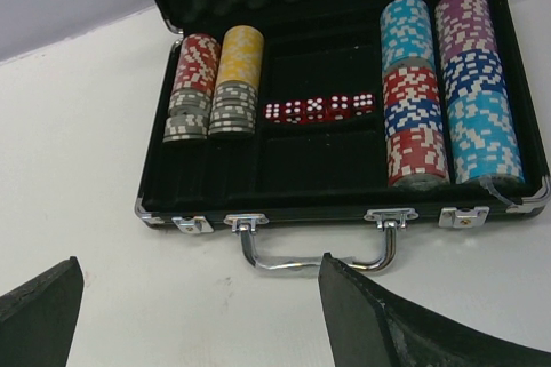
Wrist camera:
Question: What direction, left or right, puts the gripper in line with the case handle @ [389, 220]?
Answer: Right.

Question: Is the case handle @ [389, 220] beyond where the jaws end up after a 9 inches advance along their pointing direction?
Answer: No.

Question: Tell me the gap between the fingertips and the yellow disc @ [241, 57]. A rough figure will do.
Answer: Approximately 30 centimetres.

